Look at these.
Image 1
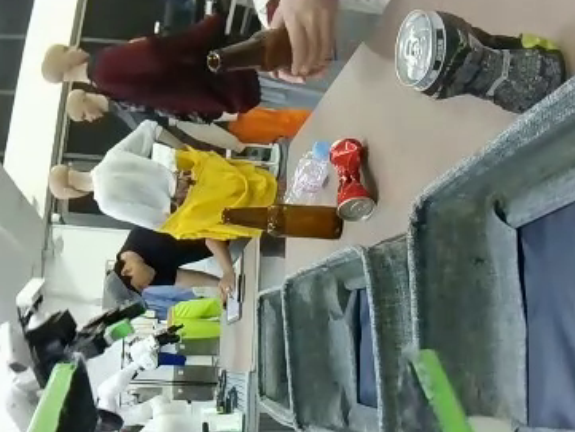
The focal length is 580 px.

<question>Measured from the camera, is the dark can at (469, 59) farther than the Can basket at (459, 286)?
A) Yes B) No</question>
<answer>B</answer>
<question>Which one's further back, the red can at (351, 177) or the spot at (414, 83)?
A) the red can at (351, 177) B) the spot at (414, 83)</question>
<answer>A</answer>
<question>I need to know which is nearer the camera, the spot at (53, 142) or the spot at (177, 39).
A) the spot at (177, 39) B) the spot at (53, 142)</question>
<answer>A</answer>
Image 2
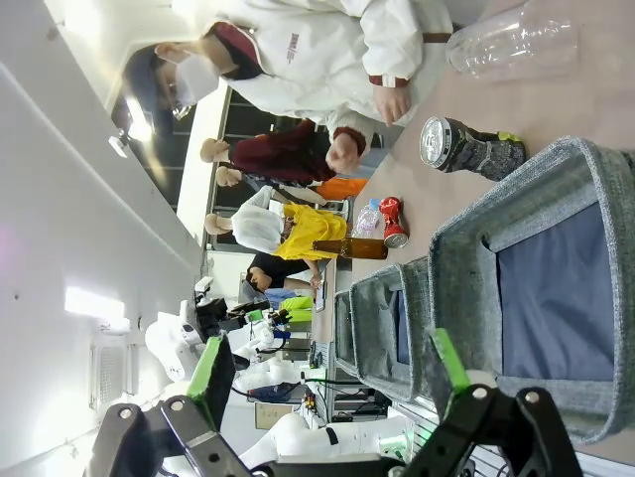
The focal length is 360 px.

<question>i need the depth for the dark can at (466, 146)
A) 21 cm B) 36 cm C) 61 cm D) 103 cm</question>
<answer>B</answer>
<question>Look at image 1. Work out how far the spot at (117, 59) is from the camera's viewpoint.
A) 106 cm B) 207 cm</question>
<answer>B</answer>
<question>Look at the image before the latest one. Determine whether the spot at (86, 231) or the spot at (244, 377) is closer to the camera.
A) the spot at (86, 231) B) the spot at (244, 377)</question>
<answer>B</answer>
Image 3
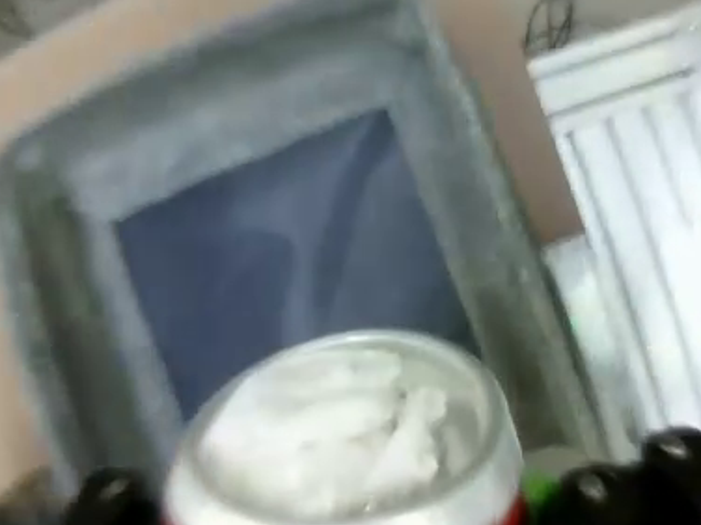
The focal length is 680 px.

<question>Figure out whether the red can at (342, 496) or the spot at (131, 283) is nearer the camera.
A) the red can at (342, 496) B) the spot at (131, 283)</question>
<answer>A</answer>
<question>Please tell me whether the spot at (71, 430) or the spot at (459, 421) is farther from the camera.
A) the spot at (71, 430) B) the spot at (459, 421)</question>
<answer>A</answer>
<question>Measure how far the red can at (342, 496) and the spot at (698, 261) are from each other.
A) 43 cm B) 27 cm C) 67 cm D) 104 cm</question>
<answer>A</answer>
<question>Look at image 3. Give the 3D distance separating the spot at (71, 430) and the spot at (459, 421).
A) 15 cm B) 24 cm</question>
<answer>B</answer>
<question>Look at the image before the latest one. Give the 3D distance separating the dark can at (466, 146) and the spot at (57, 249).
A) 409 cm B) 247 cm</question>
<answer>B</answer>
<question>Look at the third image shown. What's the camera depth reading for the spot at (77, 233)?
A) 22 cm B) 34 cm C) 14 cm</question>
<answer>B</answer>
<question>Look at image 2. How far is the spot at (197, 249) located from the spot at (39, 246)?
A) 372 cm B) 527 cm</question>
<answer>A</answer>
